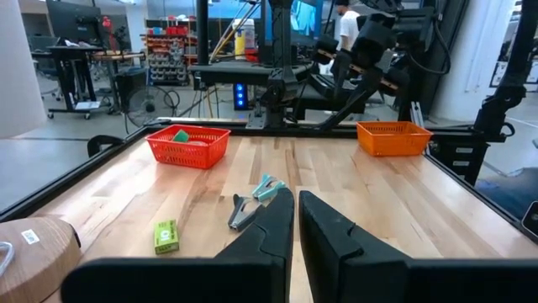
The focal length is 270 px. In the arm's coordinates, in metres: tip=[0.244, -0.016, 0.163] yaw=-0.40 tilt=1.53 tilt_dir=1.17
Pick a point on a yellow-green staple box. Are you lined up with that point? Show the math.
Yellow-green staple box: at (166, 236)
Going straight down, the gripper lands: below the picture
Error right in the picture ~ -0.139 m
Error up in the picture ~ 0.181 m
Picture right, in the arm's axes = (cos(yaw), sin(yaw)) = (cos(-0.40), sin(-0.40)) = (0.921, -0.389)
Picture up, in the arm's axes = (-sin(yaw), cos(yaw)) = (0.389, 0.921)
Move = error right * picture right + error up * picture up = -0.139 * (0.921, -0.389) + 0.181 * (0.389, 0.921) = (-0.058, 0.221) m
New position = tip + move = (0.244, -0.016) + (-0.058, 0.221) = (0.186, 0.205) m
Length of the move = sqrt((-0.058)**2 + 0.221**2) = 0.228 m
Lined up (within 0.02 m)? 0.228 >= 0.02, so no
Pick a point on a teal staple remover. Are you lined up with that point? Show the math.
Teal staple remover: at (266, 190)
Going straight down, the gripper lands: below the picture
Error right in the picture ~ -0.017 m
Error up in the picture ~ 0.315 m
Picture right, in the arm's axes = (cos(yaw), sin(yaw)) = (cos(-0.40), sin(-0.40)) = (0.921, -0.389)
Picture up, in the arm's axes = (-sin(yaw), cos(yaw)) = (0.389, 0.921)
Move = error right * picture right + error up * picture up = -0.017 * (0.921, -0.389) + 0.315 * (0.389, 0.921) = (0.107, 0.297) m
New position = tip + move = (0.244, -0.016) + (0.107, 0.297) = (0.351, 0.281) m
Length of the move = sqrt(0.107**2 + 0.297**2) = 0.316 m
Lined up (within 0.02 m)? 0.316 >= 0.02, so no
